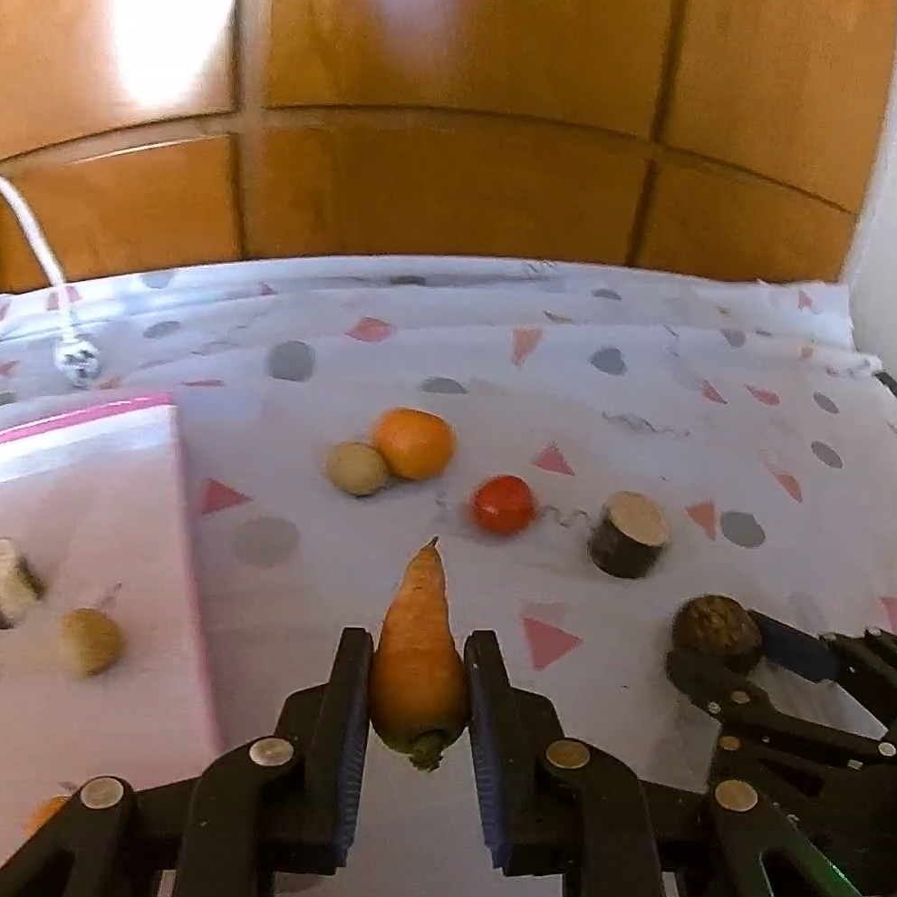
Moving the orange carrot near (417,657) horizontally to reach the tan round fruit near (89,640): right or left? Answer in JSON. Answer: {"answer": "left"}
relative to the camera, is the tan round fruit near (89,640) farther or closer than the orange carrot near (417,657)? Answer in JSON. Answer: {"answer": "farther"}
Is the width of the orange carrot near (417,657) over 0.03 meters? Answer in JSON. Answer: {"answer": false}
